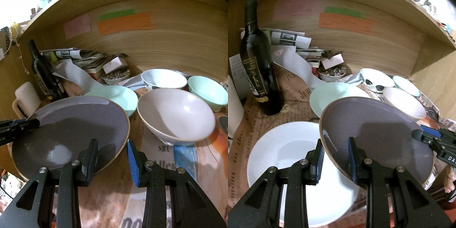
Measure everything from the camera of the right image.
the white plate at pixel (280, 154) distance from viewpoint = 171 millimeters
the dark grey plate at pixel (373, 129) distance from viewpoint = 175 millimeters
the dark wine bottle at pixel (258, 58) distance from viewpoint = 140 millimeters
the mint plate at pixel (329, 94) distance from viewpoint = 324 millimeters
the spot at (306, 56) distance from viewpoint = 254 millimeters
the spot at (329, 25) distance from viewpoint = 285 millimeters
